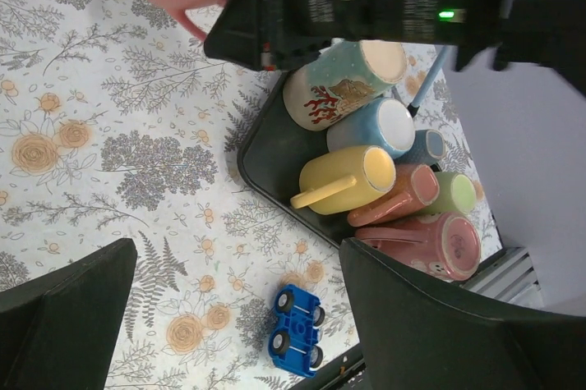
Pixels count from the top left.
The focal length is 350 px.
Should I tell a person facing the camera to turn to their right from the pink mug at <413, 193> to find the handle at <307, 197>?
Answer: yes
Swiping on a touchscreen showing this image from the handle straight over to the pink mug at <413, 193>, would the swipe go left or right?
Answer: right
